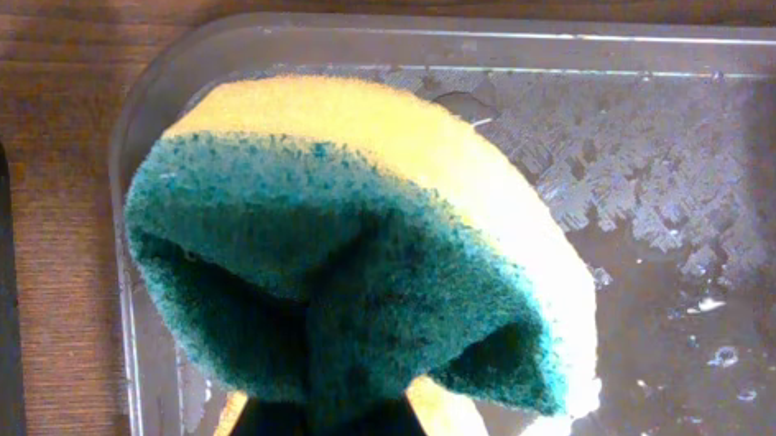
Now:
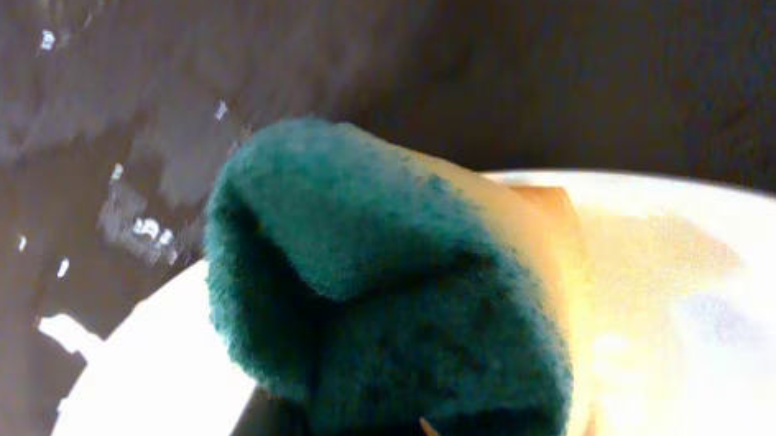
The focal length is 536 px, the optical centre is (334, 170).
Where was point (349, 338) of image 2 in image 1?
on the gripper
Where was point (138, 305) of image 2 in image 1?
hidden
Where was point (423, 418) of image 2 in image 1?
on the gripper
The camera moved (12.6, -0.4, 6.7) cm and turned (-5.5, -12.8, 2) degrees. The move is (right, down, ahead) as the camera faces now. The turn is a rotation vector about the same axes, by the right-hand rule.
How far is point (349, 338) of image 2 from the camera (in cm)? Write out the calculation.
Match in image 1: it moves with the camera, so can't triangulate
Estimated depth ≈ 7.4 cm
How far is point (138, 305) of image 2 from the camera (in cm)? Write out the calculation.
Match in image 1: hidden, so can't triangulate
Estimated depth ≈ 11.2 cm
